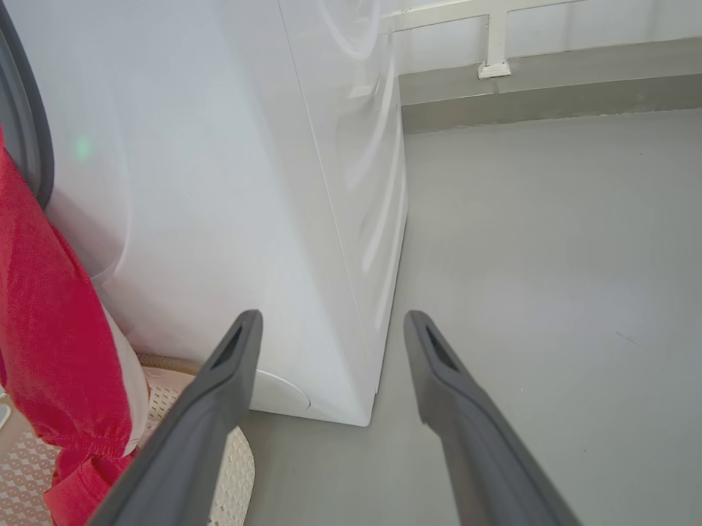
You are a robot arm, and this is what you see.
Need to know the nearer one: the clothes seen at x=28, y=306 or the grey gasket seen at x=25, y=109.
The grey gasket
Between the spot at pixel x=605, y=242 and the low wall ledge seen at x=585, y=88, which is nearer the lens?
The spot at pixel x=605, y=242
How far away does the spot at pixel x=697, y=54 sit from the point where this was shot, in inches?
29.7 inches
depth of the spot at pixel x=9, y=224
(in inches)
8.1 inches
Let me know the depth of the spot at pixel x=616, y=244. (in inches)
20.2 inches
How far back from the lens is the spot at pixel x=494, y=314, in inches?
18.4 inches
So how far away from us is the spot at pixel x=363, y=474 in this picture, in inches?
14.0 inches
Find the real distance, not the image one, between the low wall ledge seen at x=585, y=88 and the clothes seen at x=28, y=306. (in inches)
37.4 inches
